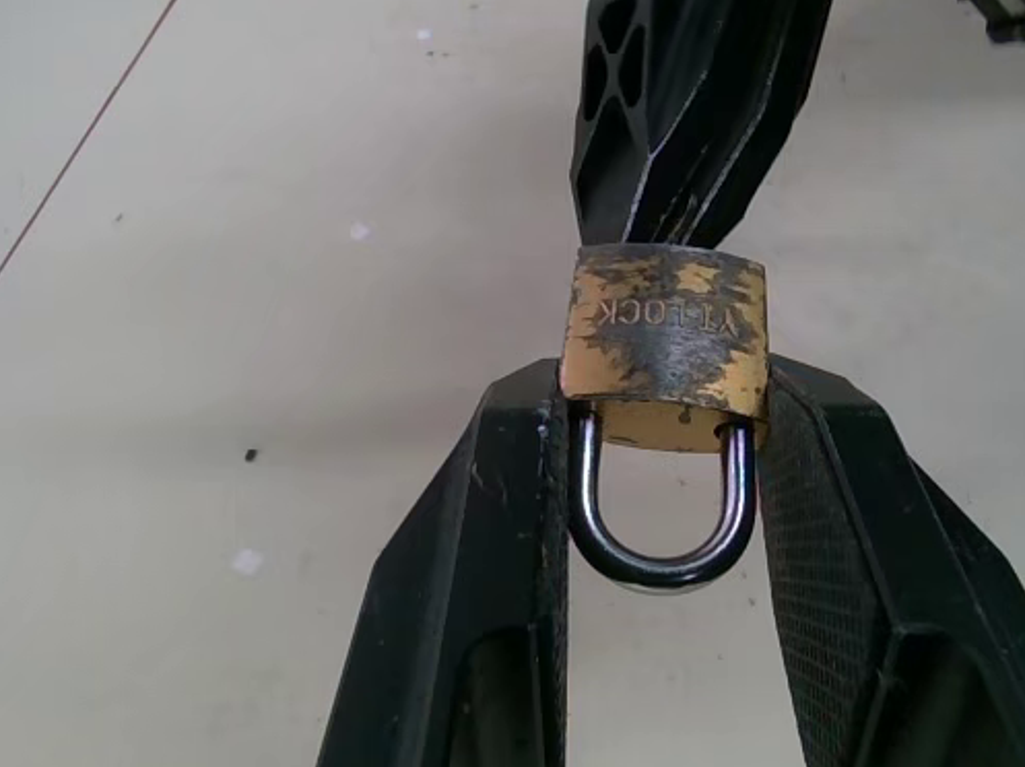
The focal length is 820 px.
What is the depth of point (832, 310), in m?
0.197
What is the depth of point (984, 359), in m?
0.186
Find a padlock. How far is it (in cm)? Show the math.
Pixel: (667, 347)
Edge pixels: (664, 246), (664, 588)
Size in the image = 588 - 246 = 342 px
Real size ≈ 3.7 cm
Depth = focal length × real size / size in the image = 820 × 3.7 / 342 = 8.9 cm
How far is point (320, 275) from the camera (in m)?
0.211
